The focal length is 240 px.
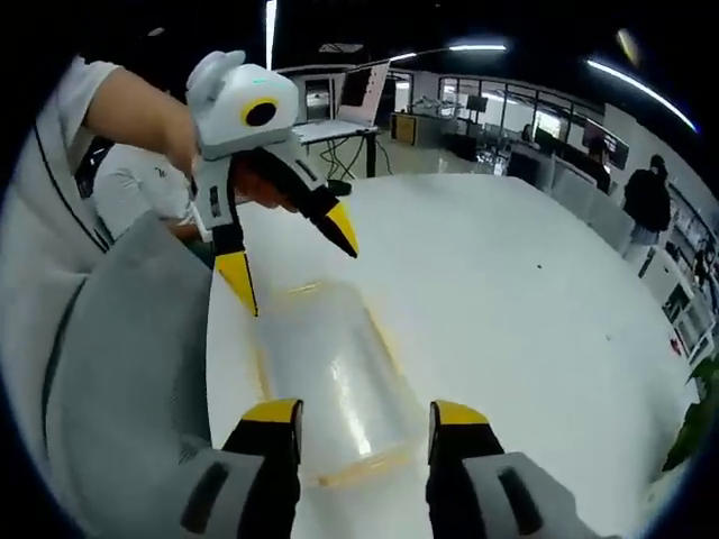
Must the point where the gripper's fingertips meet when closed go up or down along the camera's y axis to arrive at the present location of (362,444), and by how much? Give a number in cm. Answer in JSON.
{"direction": "down", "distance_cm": 9.6}

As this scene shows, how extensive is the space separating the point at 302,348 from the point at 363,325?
8.0cm

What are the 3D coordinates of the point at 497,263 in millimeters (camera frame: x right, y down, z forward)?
(249, -42, 380)

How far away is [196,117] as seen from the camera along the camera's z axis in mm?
106

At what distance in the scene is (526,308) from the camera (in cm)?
30.6

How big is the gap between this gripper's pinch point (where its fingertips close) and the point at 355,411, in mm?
114

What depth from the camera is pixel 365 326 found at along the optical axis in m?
0.290

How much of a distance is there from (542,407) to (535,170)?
4.044 m

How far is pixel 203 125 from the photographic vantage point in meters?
0.107

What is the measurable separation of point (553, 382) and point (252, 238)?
0.565 metres

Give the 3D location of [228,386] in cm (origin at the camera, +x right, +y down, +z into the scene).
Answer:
(-15.2, 11.6, 22.5)

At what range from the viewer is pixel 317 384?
0.772 ft

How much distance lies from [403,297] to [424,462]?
0.705 ft

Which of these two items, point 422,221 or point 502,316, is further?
point 422,221

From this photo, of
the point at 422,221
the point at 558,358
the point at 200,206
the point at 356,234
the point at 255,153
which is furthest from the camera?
the point at 422,221

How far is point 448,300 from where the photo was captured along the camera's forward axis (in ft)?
1.050

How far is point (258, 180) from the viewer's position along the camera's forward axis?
19.5cm

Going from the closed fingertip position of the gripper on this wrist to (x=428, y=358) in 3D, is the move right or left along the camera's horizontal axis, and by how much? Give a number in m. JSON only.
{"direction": "right", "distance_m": 0.067}

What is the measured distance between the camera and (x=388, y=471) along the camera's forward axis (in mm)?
170

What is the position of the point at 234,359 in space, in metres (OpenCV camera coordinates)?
(-0.155, 0.090, 0.250)

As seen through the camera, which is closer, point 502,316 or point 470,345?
point 470,345

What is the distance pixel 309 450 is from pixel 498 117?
624.4 cm

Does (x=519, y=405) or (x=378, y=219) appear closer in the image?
(x=519, y=405)

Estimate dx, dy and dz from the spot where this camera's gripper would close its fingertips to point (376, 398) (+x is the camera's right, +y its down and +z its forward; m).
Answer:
(0.005, 0.060, 0.098)

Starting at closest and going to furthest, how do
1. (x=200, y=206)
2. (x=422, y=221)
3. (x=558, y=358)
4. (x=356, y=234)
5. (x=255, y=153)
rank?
(x=200, y=206)
(x=255, y=153)
(x=558, y=358)
(x=356, y=234)
(x=422, y=221)

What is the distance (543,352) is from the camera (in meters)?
0.250

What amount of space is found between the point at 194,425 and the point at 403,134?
17.199ft
